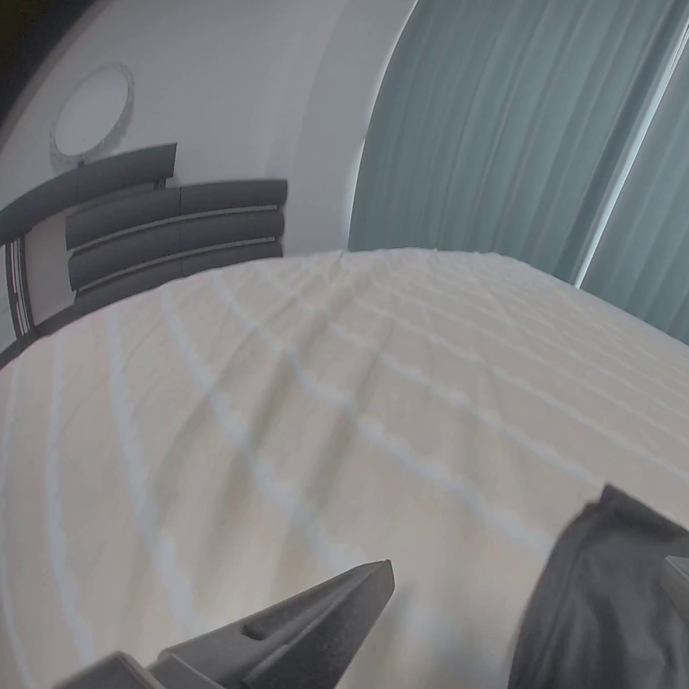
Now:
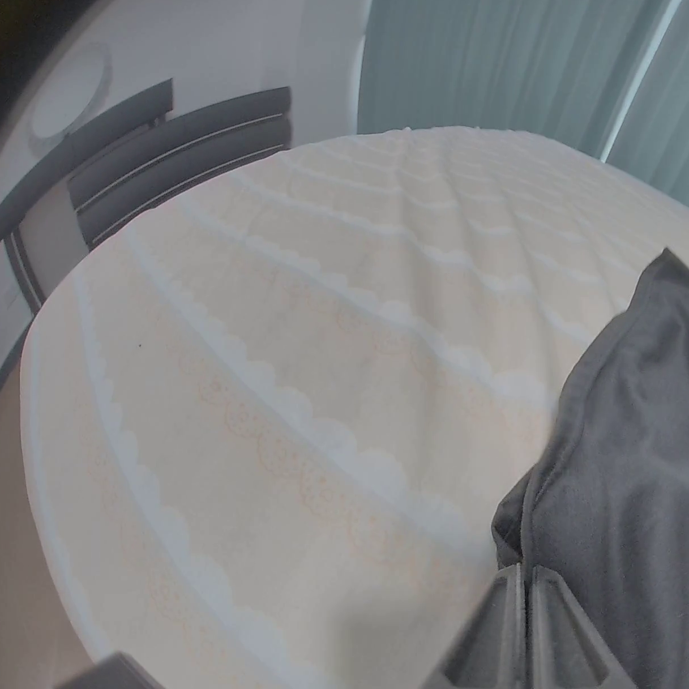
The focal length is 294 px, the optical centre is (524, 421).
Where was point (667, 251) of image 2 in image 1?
[608, 492]
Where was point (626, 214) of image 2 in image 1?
[576, 374]
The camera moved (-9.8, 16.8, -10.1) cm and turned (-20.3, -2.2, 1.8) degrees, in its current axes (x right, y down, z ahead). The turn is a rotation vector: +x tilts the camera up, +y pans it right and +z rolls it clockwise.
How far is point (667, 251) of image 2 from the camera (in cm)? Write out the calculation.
Same point in image 1: (608, 492)
Lens distortion: too large to triangulate
Estimated depth ~ 27.9 cm
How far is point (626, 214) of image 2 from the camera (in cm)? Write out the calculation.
Same point in image 1: (576, 374)
Lens distortion: too large to triangulate
Estimated depth ~ 42.5 cm
